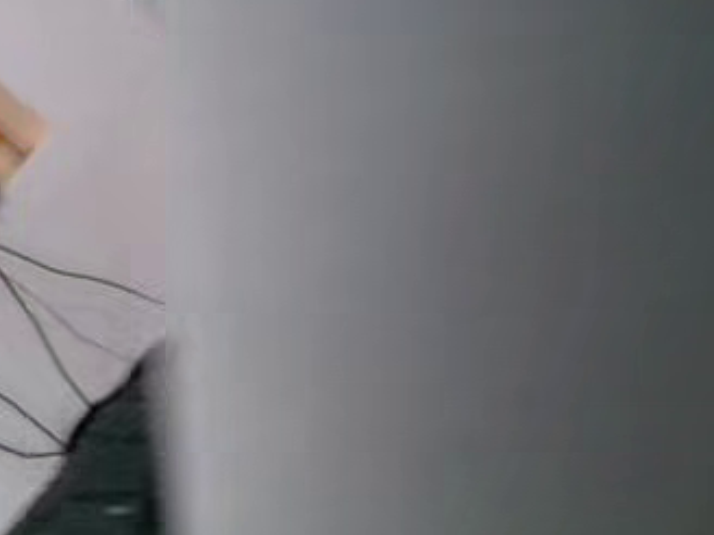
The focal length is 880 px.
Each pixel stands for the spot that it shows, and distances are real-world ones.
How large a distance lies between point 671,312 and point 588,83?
0.046 ft

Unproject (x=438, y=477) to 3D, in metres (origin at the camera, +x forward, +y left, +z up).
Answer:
(0.057, -0.005, -0.013)

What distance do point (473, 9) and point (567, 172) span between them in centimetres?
1.0

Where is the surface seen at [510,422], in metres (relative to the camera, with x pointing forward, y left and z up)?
(0.055, -0.009, -0.010)

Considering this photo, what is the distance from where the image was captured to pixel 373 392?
5.5cm

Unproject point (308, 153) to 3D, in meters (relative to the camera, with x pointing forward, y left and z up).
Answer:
(0.051, 0.003, 0.007)

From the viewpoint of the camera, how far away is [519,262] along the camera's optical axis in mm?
51

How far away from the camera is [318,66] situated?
49 millimetres

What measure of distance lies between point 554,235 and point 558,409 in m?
0.01

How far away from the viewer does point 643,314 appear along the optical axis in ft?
0.17

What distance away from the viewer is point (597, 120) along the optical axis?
0.05 metres

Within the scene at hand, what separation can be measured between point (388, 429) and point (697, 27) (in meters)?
0.03

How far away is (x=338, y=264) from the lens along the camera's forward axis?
5.2cm

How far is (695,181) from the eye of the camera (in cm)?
4.8

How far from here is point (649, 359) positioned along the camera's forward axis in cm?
5.3

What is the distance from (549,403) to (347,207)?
0.056ft

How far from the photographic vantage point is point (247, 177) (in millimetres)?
52
